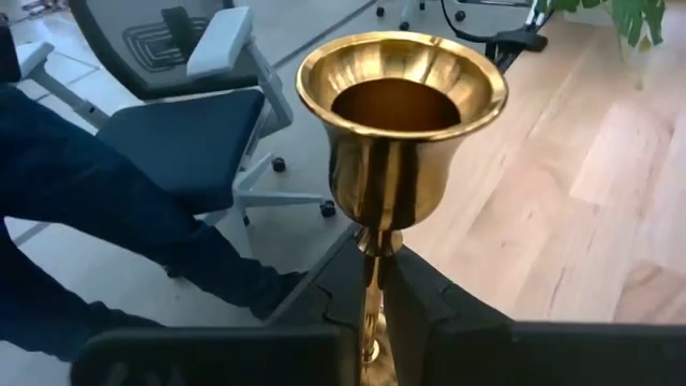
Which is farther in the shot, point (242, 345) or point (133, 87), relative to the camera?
point (133, 87)

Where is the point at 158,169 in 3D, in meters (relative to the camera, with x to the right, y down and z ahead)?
(-0.437, -0.060, 0.836)

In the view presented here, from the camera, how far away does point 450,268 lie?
0.23 m

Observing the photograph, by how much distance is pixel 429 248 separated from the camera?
245 mm

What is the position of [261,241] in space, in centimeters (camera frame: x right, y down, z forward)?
(-29.8, 17.9, 132.7)

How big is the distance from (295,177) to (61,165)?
1018 mm

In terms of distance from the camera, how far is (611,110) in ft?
1.00

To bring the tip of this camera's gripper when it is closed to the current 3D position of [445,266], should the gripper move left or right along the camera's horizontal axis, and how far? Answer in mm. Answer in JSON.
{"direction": "right", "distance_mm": 61}

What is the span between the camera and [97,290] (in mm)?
1329

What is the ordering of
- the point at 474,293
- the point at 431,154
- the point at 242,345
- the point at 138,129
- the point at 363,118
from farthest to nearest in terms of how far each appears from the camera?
the point at 138,129 > the point at 474,293 > the point at 363,118 > the point at 431,154 > the point at 242,345

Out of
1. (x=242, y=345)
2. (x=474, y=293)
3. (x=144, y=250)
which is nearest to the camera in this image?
(x=242, y=345)

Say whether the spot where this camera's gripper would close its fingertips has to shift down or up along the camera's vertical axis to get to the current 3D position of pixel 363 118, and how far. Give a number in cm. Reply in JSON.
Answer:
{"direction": "up", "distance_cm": 4.0}

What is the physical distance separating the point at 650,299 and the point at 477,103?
200 millimetres

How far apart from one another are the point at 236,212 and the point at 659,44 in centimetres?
122.9

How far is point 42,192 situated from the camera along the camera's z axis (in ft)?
1.87

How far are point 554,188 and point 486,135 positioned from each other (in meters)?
0.08

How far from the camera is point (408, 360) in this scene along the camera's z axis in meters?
0.08

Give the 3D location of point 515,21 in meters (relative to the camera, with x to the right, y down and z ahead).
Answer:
(1.119, -1.100, 2.196)

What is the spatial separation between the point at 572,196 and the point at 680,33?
0.28m

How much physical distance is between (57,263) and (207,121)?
1.11m

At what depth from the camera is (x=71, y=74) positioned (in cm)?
304.8

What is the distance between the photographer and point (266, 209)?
4.703 ft

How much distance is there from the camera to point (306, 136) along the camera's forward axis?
5.773 ft

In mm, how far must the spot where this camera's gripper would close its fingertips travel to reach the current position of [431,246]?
149

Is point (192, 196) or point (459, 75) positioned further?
point (192, 196)

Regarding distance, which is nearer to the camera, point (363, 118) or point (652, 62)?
point (363, 118)

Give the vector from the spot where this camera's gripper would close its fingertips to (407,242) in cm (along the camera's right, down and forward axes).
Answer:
(3.9, 1.6, 14.3)
